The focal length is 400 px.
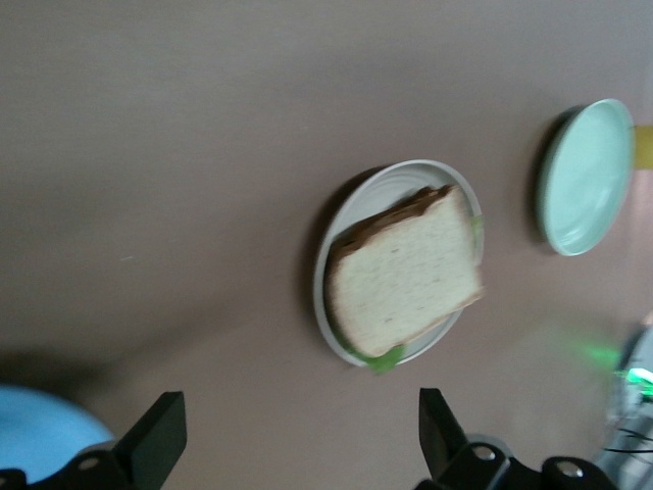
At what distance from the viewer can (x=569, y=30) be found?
44.8 cm

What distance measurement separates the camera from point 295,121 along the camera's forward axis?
302 mm

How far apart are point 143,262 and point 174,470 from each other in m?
0.177

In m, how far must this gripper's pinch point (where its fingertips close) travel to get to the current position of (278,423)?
0.226

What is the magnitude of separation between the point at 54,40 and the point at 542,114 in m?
0.470

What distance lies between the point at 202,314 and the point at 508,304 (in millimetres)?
401

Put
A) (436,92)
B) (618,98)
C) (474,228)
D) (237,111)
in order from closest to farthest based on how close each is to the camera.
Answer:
(237,111), (436,92), (474,228), (618,98)

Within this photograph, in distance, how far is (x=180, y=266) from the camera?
0.281 m

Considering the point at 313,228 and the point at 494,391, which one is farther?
the point at 494,391

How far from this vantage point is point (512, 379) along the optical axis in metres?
0.579

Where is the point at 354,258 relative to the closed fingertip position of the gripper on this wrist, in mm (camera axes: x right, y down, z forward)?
(31, -55, 162)

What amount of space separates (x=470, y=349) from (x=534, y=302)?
0.437 ft

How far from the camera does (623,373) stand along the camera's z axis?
0.795m

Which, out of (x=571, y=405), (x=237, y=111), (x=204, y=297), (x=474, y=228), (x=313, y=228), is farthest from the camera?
(x=571, y=405)

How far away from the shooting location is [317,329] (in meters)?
0.363

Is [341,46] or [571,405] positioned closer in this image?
[341,46]

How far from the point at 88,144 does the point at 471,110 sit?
0.339 meters

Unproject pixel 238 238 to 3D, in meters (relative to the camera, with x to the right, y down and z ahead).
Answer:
(-0.069, -0.008, 0.300)

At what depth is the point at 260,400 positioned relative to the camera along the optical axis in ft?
1.140

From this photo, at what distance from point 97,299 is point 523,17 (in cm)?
46.8

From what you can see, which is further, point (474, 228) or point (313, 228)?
point (474, 228)

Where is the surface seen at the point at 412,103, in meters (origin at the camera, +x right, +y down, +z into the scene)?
(0.075, -0.132, 0.356)

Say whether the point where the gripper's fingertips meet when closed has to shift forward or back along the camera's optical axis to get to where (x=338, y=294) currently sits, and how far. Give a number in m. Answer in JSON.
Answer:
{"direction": "forward", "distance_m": 0.171}

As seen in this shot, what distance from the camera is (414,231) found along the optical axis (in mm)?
351

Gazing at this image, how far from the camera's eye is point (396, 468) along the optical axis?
1.573 feet

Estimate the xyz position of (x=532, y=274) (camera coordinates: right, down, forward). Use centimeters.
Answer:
(27.4, 3.3, 53.3)

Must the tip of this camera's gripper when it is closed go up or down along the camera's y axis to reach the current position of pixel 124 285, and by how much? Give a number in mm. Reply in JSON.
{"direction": "up", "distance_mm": 38}
